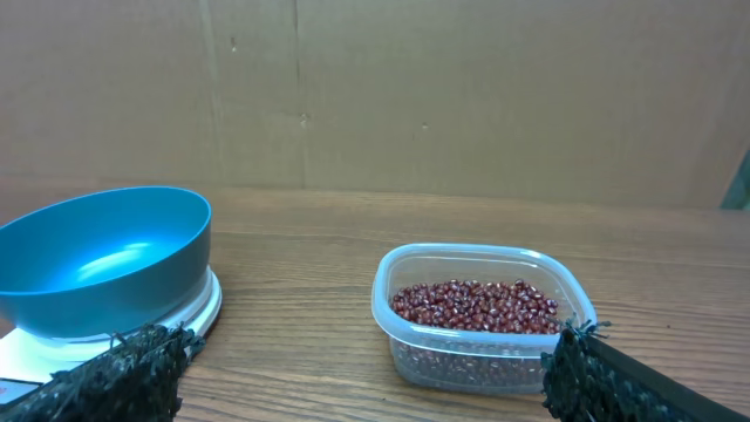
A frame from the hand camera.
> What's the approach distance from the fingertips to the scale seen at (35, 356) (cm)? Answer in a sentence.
The gripper's remaining advance to be level with the scale seen at (35, 356) is 14.5 cm.
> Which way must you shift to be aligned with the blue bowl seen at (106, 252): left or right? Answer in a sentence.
Compared with the jaws, the blue bowl seen at (106, 252) is off to the left.
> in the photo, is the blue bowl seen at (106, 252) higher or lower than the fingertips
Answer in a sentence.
In the photo, the blue bowl seen at (106, 252) appears higher than the fingertips.
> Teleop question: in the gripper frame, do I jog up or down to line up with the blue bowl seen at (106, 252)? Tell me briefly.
Move down.
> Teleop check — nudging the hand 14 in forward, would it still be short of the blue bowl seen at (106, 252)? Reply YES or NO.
NO.
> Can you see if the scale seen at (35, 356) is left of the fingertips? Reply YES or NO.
YES.
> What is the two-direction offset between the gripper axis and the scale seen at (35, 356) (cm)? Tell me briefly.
Shift 26.2 cm left and 15.5 cm down.
